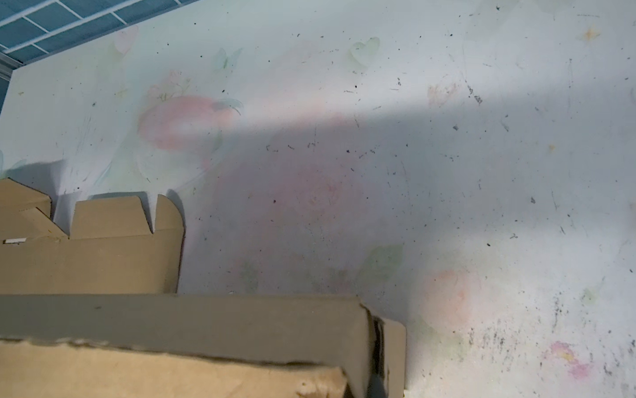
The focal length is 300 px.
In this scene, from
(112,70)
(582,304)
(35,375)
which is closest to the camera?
(35,375)

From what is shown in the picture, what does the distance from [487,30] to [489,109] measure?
8.1 cm

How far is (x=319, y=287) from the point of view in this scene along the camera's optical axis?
0.953ft

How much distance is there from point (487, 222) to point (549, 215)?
0.047m

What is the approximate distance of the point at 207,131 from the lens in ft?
1.369

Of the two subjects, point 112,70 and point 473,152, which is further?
point 112,70

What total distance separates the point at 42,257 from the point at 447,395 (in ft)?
1.861

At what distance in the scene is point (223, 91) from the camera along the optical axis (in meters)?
0.424

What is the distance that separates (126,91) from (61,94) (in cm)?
16.4

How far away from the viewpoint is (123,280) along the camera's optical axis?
1.334 feet

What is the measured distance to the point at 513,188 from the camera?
0.774ft

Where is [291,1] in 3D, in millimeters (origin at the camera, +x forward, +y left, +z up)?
(414, 30, 237)

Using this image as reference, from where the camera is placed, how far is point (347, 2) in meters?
0.372

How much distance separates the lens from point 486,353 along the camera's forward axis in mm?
213

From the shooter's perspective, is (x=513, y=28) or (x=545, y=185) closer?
(x=545, y=185)

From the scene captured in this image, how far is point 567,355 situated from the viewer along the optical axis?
189mm

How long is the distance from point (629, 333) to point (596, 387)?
0.043 m

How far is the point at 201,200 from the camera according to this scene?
0.389 meters

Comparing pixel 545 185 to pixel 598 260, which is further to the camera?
pixel 545 185

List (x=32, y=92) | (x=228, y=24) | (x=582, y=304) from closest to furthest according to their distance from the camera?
(x=582, y=304) → (x=228, y=24) → (x=32, y=92)

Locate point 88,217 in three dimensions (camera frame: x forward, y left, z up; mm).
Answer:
(457, 304, -26)

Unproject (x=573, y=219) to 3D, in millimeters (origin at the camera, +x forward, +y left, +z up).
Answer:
(210, -203, -14)

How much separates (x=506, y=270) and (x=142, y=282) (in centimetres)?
40.1
